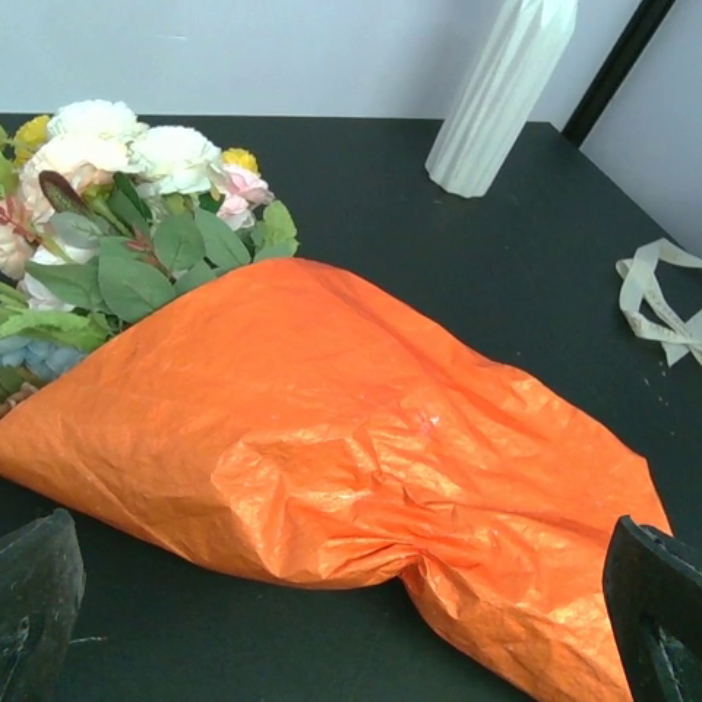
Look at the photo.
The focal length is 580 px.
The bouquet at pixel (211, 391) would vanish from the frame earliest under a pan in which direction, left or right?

Right

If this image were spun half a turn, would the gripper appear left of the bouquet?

Yes

